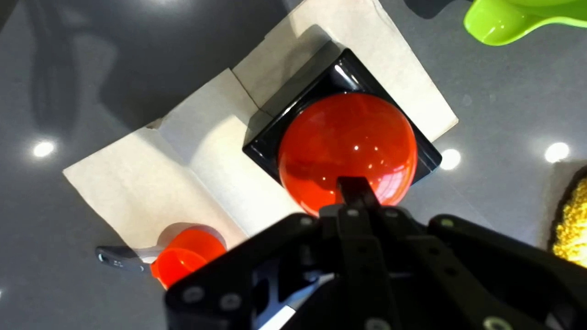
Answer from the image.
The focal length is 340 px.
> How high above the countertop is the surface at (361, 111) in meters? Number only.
0.102
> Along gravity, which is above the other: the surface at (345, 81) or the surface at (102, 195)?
surface at (345, 81)
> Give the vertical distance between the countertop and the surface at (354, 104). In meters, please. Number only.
0.097
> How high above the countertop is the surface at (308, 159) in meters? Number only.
0.111
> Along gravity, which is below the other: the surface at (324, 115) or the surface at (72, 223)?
surface at (72, 223)
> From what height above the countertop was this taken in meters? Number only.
0.285
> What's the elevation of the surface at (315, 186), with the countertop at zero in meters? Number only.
0.116
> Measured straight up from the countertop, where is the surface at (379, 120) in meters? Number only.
0.107
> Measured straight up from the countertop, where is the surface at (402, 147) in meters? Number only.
0.113
